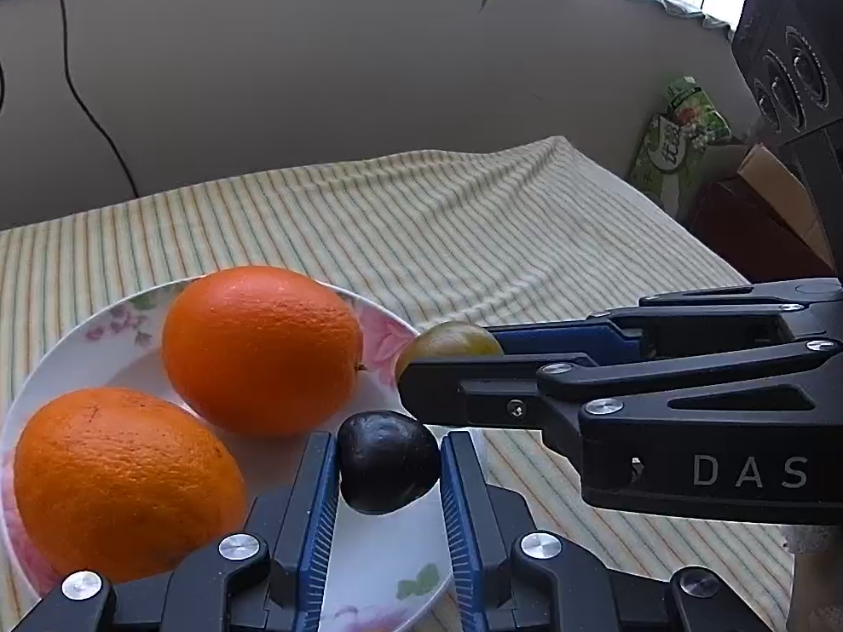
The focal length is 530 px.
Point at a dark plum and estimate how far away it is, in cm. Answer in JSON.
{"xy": [388, 462], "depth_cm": 10.8}
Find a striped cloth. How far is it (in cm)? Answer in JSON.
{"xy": [485, 222], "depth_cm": 35.7}
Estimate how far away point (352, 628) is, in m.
0.128
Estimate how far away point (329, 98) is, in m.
0.495
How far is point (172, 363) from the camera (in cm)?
17.3
